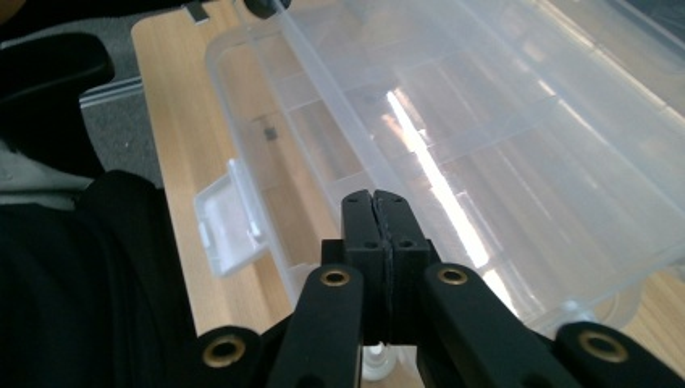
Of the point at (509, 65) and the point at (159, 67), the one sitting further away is the point at (159, 67).
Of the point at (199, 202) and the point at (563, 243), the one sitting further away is the point at (199, 202).
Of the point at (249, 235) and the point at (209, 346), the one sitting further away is the point at (249, 235).
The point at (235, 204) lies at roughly 25 centimetres from the camera.
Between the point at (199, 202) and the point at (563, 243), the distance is 25 centimetres.
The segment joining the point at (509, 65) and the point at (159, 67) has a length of 39 centimetres.
